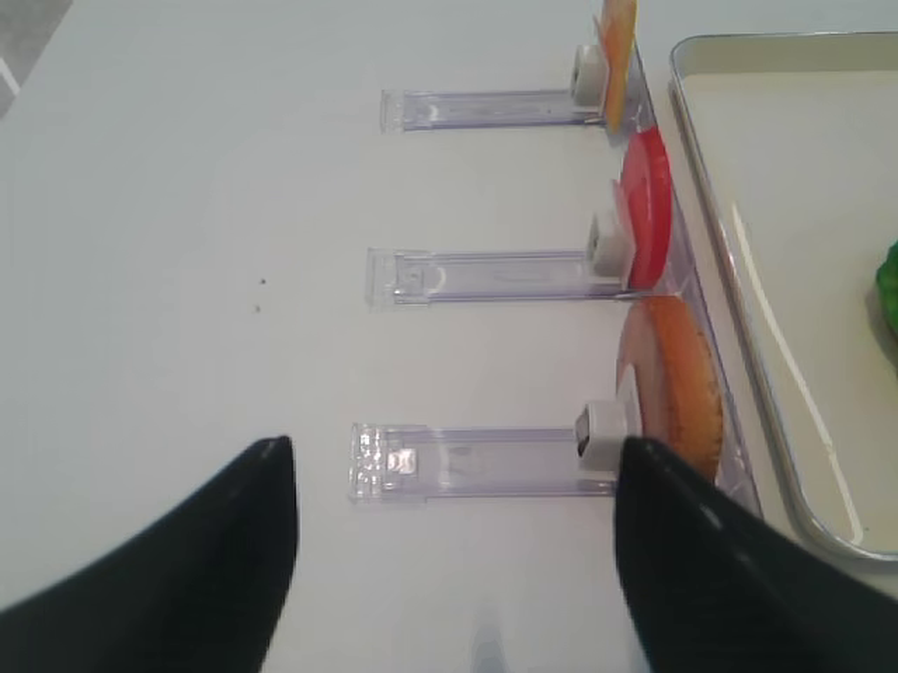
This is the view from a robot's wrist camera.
What horizontal-and-vertical displacement aligns the gripper with the tray at x=787, y=115?
1) right 22.9 cm, then up 1.9 cm
2) left 22.9 cm, then up 1.9 cm
Answer:
1
How much reach is still needed along the approach axis to get level with the tray at x=787, y=115?
1) 37.4 cm
2) 25.3 cm
Answer:
1
